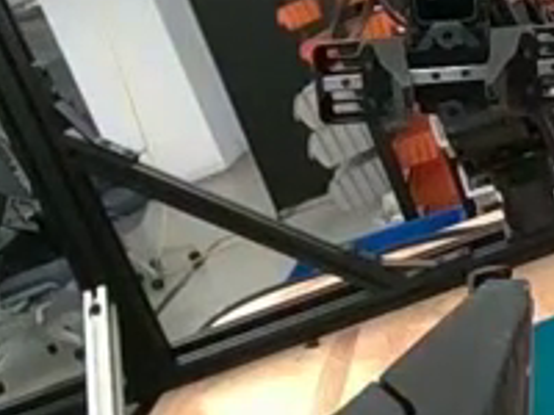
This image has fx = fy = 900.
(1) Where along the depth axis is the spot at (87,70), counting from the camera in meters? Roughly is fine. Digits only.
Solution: 4.9
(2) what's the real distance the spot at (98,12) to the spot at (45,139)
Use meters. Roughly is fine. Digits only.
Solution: 4.2
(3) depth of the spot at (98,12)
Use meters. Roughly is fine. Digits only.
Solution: 4.9
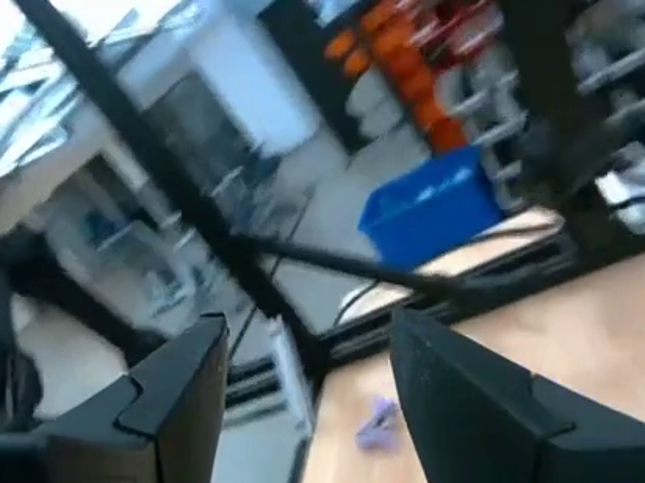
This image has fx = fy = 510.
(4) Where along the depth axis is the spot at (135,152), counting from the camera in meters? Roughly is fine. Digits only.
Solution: 0.6
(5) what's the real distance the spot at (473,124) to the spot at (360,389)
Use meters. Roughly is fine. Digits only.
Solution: 1.9
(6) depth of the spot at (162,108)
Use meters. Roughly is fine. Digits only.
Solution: 4.5
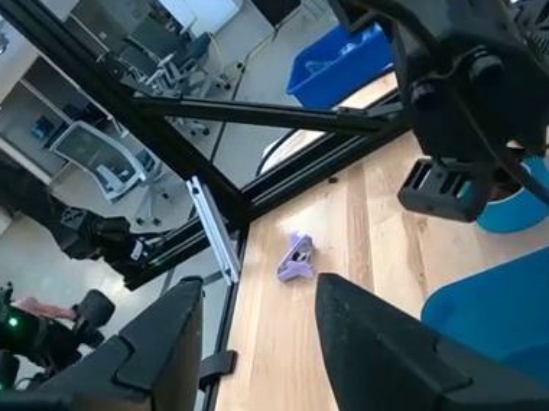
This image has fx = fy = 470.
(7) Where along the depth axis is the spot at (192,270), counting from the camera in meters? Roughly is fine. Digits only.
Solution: 0.7
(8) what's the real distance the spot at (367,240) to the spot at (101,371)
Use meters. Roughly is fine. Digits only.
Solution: 0.4
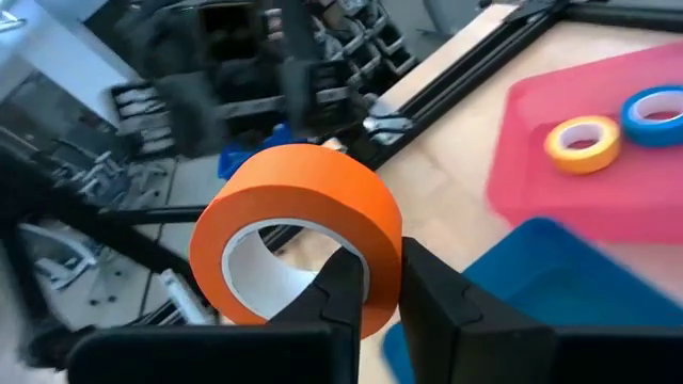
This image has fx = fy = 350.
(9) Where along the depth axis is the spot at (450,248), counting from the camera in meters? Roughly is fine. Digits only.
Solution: 0.4
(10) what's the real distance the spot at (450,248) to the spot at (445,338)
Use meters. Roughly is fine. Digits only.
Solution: 0.4
